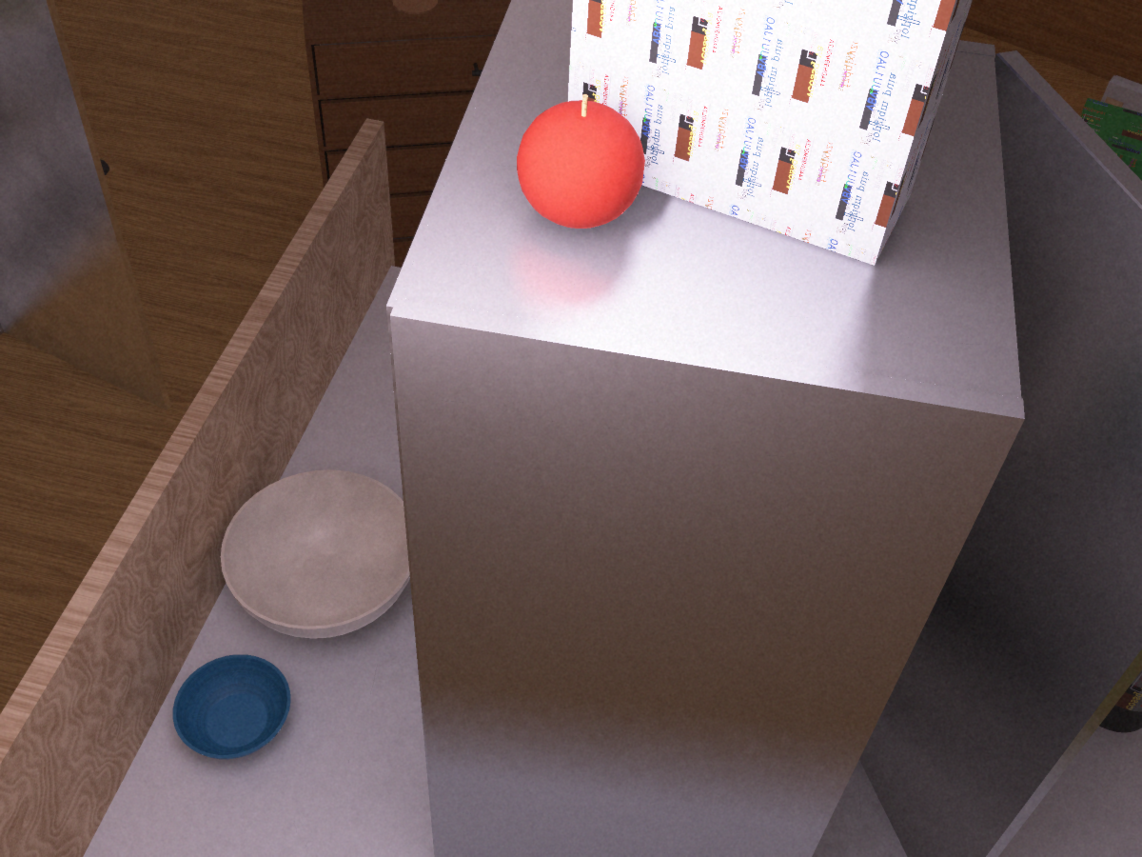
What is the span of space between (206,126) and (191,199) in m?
0.295

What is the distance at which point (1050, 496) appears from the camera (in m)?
0.760

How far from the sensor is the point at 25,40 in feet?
6.393

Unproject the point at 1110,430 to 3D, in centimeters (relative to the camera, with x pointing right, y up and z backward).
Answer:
(30.0, -0.1, -69.3)

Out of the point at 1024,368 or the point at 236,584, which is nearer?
the point at 1024,368

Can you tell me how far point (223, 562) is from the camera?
3.751ft

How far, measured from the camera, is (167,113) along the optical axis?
10.538ft

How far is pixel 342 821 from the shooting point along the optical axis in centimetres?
105.8

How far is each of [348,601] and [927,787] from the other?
551 millimetres

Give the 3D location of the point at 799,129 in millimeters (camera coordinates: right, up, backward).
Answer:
(103, 135, -562)

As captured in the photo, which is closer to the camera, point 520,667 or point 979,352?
point 979,352

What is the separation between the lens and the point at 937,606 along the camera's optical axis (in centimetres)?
92.1

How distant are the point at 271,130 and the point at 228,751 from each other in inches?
94.10

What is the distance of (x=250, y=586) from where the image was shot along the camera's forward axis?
117.8 cm

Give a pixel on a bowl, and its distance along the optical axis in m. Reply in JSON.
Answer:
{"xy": [231, 707], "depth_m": 1.119}

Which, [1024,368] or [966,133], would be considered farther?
[1024,368]

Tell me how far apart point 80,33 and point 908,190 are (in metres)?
3.347

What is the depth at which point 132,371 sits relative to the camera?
2508mm
